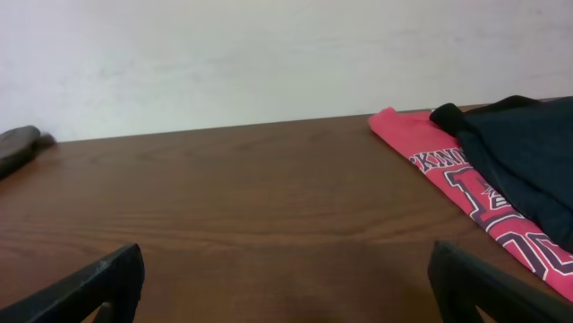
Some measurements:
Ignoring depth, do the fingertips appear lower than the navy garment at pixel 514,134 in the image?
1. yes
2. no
1.

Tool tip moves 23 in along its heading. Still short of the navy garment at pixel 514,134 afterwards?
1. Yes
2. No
2.

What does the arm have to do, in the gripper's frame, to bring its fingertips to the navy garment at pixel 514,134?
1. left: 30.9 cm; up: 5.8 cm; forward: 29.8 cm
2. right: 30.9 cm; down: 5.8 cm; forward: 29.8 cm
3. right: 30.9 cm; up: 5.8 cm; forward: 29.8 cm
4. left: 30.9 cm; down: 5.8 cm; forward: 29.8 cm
2.

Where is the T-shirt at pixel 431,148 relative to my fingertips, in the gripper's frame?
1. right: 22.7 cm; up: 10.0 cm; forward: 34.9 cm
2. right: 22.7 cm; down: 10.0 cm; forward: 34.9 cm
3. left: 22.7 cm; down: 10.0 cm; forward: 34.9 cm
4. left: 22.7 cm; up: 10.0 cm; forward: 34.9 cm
2.

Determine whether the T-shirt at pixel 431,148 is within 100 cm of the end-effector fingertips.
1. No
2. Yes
2.

